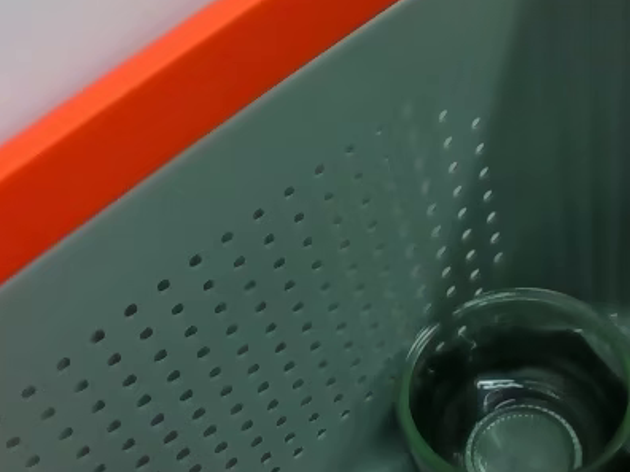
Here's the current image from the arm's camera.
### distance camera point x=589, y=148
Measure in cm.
I'd estimate 29.5 cm.

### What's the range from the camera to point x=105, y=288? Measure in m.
It's roughly 0.222 m from the lens.

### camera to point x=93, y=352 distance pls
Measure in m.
Looks like 0.228 m.

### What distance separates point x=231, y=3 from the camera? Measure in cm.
Depth: 21.3 cm.

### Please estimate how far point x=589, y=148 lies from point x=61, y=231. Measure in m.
Approximately 0.164 m.

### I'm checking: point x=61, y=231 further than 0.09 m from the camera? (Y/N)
Y

